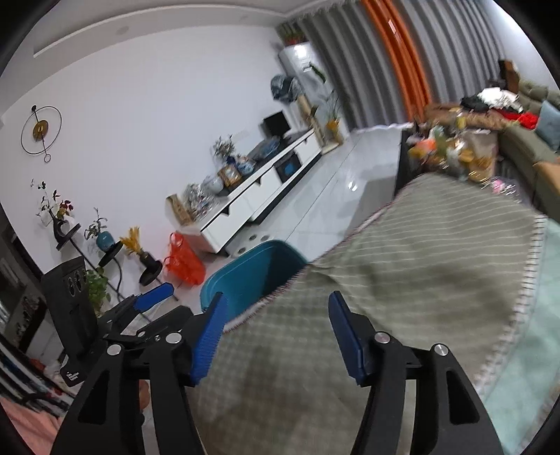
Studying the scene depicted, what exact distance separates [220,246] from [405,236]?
5.192ft

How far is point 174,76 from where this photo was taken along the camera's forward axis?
56.80 inches

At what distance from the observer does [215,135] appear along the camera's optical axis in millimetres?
1888

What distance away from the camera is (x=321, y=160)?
2634 mm

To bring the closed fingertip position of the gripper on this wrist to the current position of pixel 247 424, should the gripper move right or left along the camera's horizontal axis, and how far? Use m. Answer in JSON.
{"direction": "left", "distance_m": 0.026}

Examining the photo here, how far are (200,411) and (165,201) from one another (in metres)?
1.74

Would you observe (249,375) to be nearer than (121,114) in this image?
Yes

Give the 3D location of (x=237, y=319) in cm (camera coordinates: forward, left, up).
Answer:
(23.6, 4.5, -9.1)

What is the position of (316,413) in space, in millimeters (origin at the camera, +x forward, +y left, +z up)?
(124, -31, -132)

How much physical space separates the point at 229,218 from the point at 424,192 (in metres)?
1.59

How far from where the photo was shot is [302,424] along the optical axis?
0.397 ft

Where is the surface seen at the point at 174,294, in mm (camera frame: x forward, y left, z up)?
(1635, 862, -447)

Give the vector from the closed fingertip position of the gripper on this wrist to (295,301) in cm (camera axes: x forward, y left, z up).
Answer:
(8.7, -1.8, -2.6)

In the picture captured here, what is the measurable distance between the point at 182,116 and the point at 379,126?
283.5cm

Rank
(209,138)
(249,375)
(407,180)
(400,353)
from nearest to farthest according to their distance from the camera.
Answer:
(400,353) → (249,375) → (407,180) → (209,138)

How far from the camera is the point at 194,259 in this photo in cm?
164.9

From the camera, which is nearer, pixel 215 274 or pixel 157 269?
pixel 215 274

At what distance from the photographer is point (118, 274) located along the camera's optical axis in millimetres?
1254

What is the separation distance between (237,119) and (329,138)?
4.859ft

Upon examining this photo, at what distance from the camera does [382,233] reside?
0.769ft

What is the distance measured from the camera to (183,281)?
1.72 m

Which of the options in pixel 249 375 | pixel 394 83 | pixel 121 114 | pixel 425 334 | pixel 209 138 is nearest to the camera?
pixel 425 334

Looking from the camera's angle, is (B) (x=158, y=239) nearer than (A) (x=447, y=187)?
No

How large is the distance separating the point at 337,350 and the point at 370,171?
82.07 inches

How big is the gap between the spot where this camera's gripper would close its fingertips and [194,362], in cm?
7.0

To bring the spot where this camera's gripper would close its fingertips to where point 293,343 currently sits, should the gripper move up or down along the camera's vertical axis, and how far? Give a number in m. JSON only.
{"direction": "down", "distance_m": 0.057}

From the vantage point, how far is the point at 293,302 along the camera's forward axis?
21.6 centimetres
